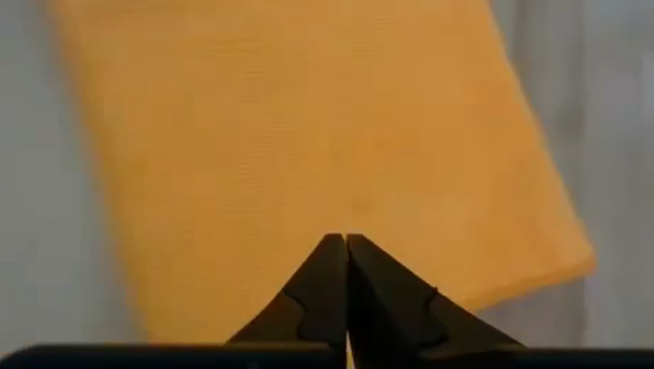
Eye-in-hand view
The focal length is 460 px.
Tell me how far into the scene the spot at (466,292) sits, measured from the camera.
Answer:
20.7 centimetres or so.
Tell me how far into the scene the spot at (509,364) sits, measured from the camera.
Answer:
3.8 centimetres or so.
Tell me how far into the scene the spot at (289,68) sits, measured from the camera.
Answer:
19.6 centimetres or so.
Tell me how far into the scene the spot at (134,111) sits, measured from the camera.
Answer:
16.9 centimetres or so.
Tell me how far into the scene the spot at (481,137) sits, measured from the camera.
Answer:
22.6 centimetres or so.
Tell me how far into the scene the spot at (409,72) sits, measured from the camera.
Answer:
21.8 centimetres or so.
